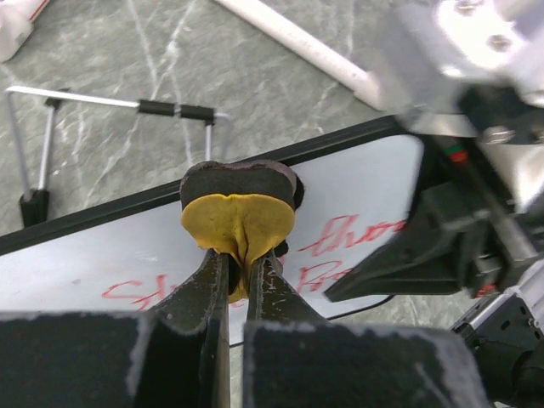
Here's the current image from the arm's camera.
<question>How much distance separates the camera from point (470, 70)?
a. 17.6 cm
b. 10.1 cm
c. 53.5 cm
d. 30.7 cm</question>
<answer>b</answer>
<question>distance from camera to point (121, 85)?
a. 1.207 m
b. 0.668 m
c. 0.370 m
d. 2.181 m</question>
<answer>c</answer>
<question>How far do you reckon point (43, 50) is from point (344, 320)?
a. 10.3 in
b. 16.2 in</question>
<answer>b</answer>
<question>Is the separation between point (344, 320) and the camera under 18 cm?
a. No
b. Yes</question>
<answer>a</answer>
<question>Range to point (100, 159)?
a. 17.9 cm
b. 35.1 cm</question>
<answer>b</answer>
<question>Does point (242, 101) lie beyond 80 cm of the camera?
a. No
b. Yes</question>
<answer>a</answer>
